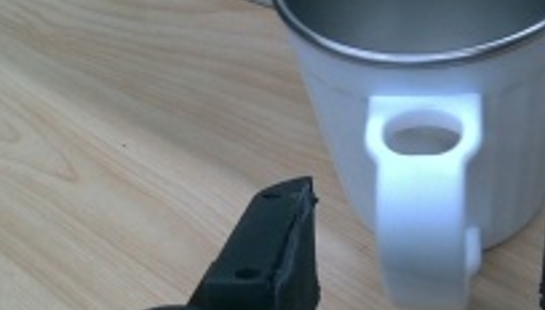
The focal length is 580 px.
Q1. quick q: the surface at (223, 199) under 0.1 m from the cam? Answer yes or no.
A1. No

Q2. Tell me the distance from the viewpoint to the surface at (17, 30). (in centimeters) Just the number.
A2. 36.9

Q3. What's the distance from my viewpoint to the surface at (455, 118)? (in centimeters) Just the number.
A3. 13.6

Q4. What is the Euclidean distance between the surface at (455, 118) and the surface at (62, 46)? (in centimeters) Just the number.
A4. 26.8

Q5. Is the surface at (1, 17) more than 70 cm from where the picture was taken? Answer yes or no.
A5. No

